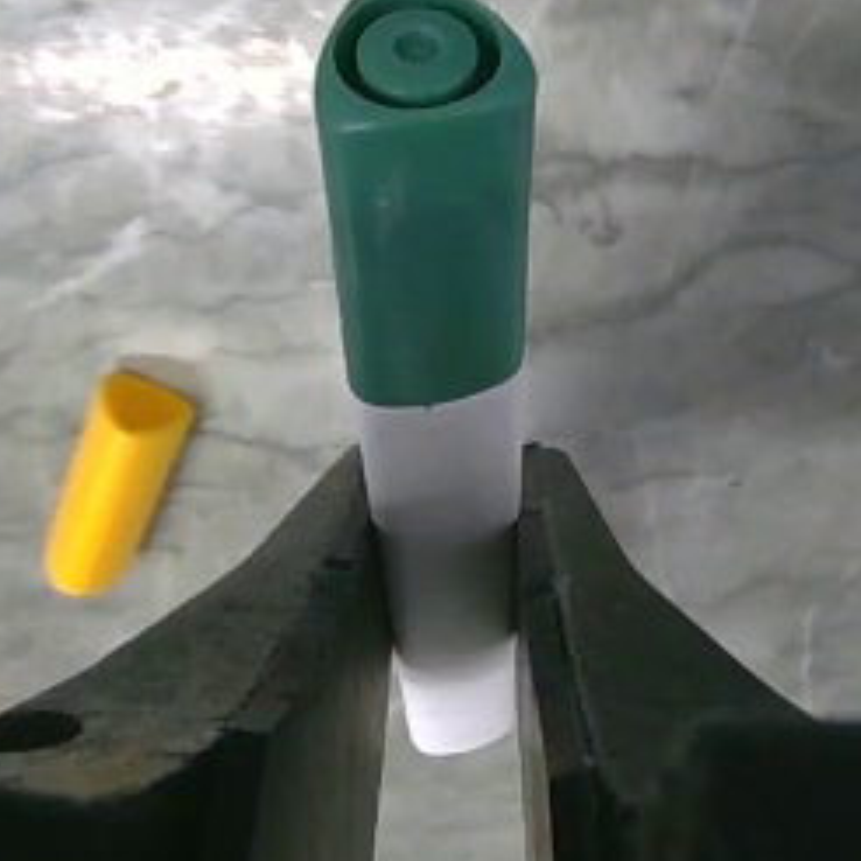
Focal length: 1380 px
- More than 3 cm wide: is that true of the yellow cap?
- Nope.
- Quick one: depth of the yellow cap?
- It's roughly 17.8 cm from the lens.
